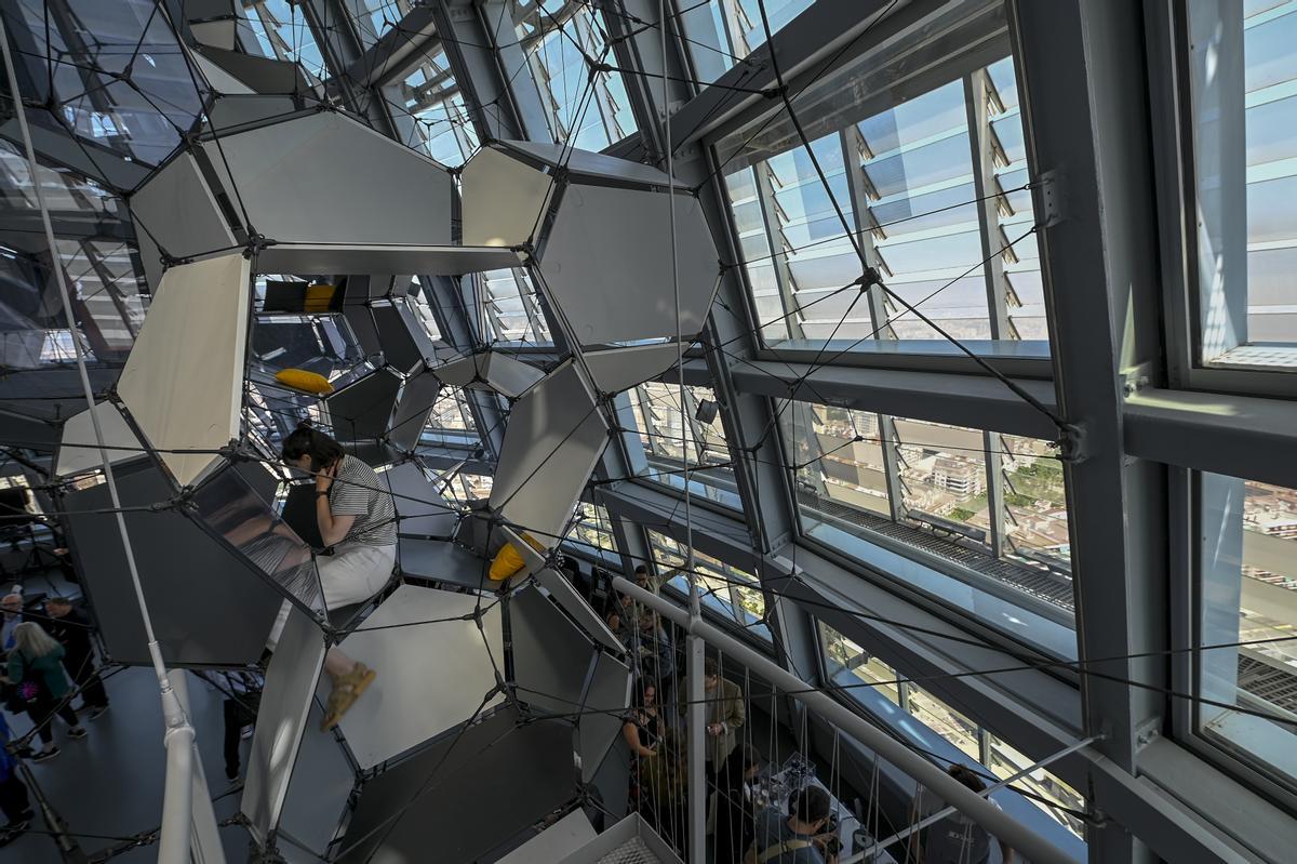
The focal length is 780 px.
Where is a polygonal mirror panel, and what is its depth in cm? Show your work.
Pixel: (420, 669)
Edges: (356, 759), (476, 597)
Apparent size = √((476 - 356)² + (759 - 597)²) = 202 px
Physical size ≈ 90.9 cm
Distance from the camera = focal length × physical size / apparent size = 780 × 90.9 / 202 = 351.0 cm
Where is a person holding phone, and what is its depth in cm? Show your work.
Pixel: (349, 543)
Edges: (336, 441), (336, 725)
Apparent size = 725 - 441 = 284 px
Physical size ≈ 125.5 cm
Distance from the camera = focal length × physical size / apparent size = 780 × 125.5 / 284 = 344.7 cm
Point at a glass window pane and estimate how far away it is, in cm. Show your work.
Pixel: (894, 221)
Edges: (740, 244), (1029, 200)
Apparent size = √((1029 - 740)² + (244 - 200)²) = 292 px
Physical size ≈ 167.6 cm
Distance from the camera = focal length × physical size / apparent size = 780 × 167.6 / 292 = 447.7 cm
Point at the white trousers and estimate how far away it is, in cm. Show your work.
Pixel: (345, 580)
Edges: (266, 640), (395, 546)
Apparent size = √((395 - 266)² + (640 - 546)²) = 160 px
Physical size ≈ 67.9 cm
Distance from the camera = focal length × physical size / apparent size = 780 × 67.9 / 160 = 331.0 cm
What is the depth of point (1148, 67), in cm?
308.5
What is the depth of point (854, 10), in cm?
380.1
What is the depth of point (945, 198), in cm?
420.2
